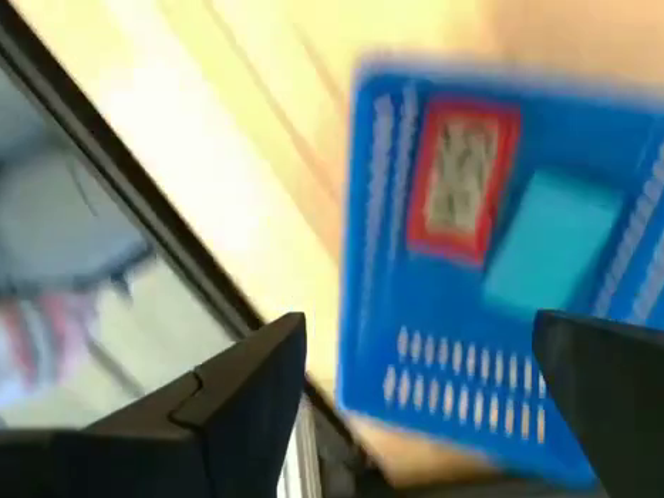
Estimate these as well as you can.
Camera frame question: should the TCP go up or down to point at the blue basket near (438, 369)?
A: up B: down
B
Vertically, in the gripper's view, how far is the teal block from the jaws' center line? Use millimetres.
up 9 millimeters
By how much, and which way, is the teal block off to the side of the gripper?
A: right 61 millimeters B: left 61 millimeters
A
Ignoring left-right and up-down, how far ahead of the fingers along the gripper's axis is the teal block?
A: 19 millimeters B: 75 millimeters C: 38 millimeters D: 10 millimeters
B
